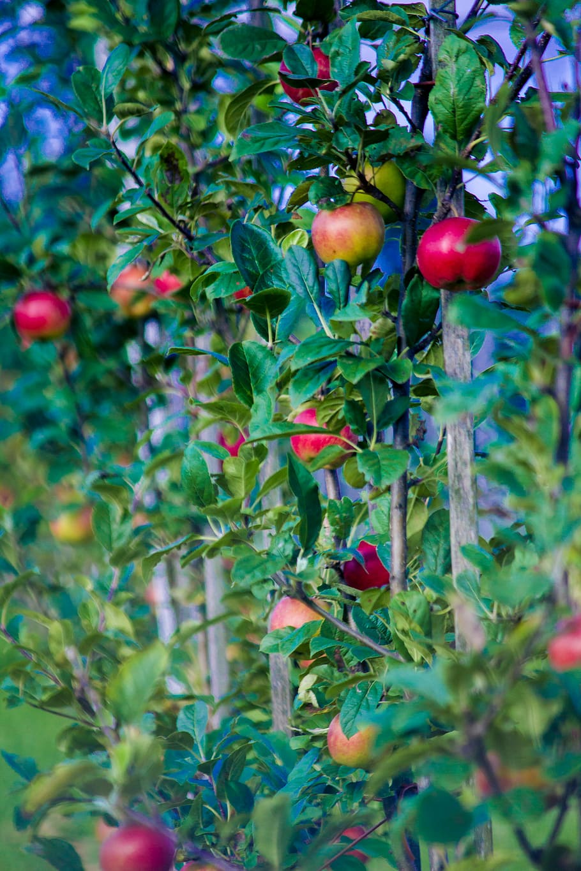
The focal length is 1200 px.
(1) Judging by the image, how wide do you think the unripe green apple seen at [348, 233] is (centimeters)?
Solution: 6.8 centimeters.
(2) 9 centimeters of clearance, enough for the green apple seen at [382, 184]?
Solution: Yep.
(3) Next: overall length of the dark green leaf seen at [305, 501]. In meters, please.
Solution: 0.082 meters.
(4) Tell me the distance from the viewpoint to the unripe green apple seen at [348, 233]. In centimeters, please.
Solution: 111.2 centimeters.
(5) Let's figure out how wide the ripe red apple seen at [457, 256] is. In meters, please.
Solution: 0.070 meters.
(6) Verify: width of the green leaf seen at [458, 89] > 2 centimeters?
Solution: Yep.
